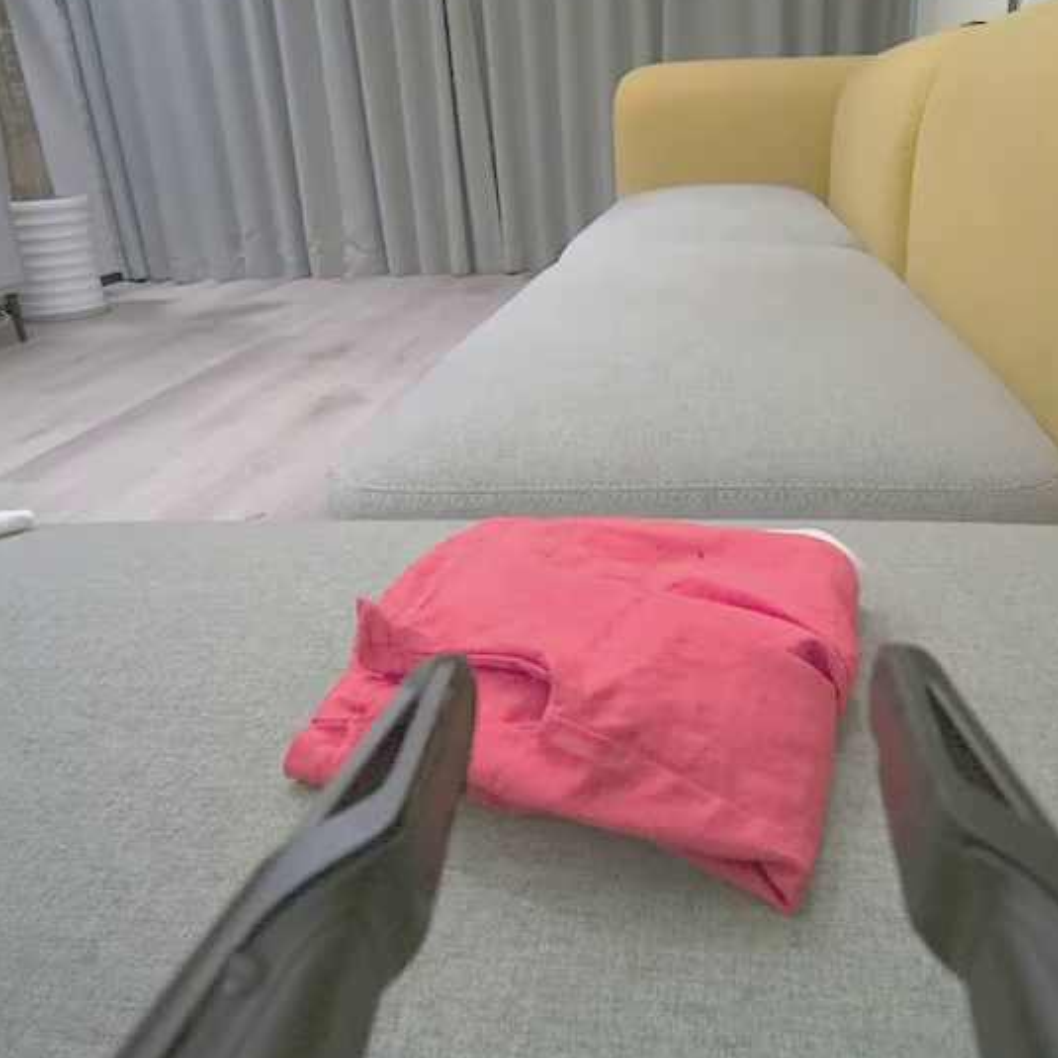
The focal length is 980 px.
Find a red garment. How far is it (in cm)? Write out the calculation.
Pixel: (651, 637)
Opposite edges: (361, 606), (833, 733)
Size in the image = √((833 - 361)² + (733 - 606)²) = 489 px
Real size ≈ 14.8 cm
Depth = focal length · real size / size in the image = 980 · 14.8 / 489 = 29.7 cm
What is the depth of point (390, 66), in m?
3.50
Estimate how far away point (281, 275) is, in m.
3.85
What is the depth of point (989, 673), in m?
0.34
